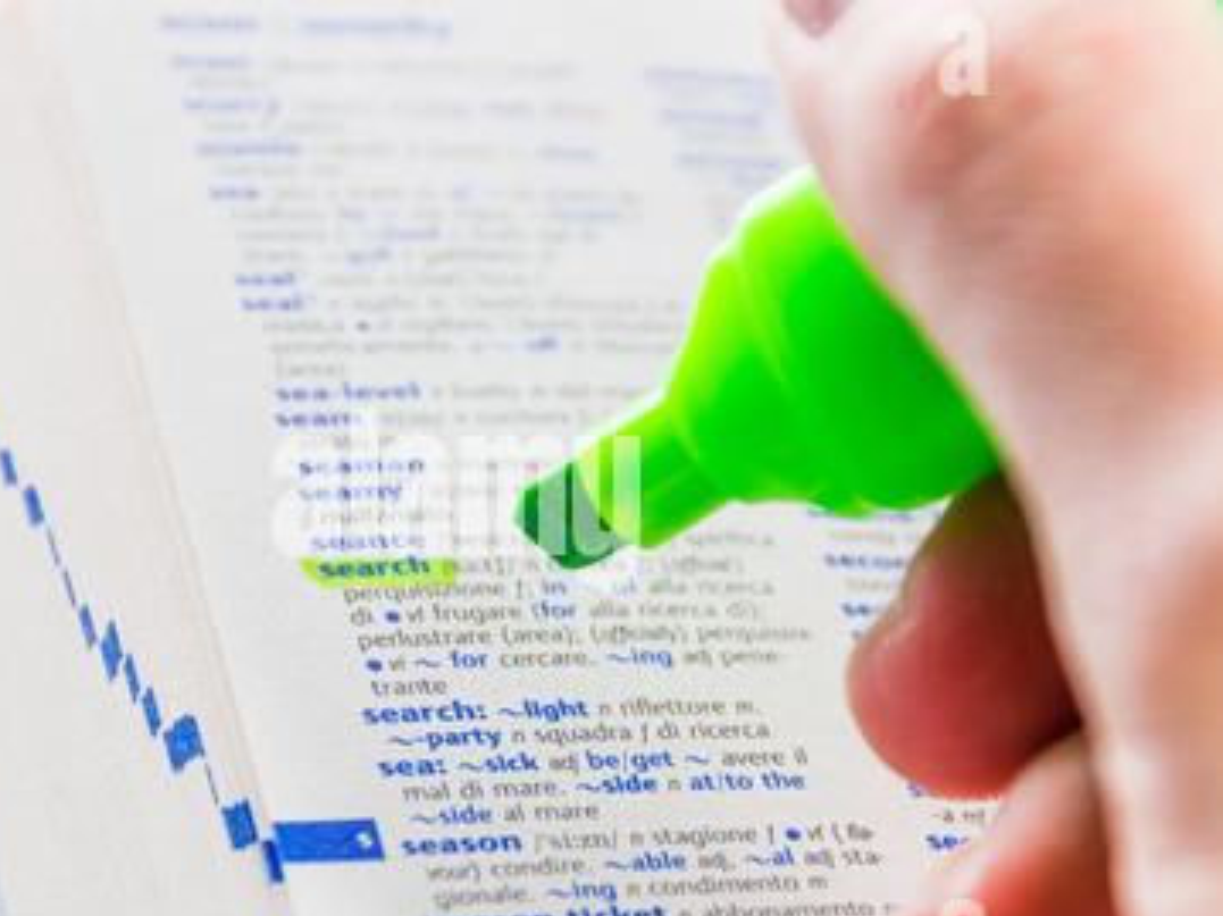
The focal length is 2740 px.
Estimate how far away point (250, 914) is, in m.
0.185
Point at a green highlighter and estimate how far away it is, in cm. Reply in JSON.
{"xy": [771, 400], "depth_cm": 15.7}
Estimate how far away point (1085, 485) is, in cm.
14.2
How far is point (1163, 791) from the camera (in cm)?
14.0
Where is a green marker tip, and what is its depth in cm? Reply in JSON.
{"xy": [567, 522], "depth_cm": 18.1}
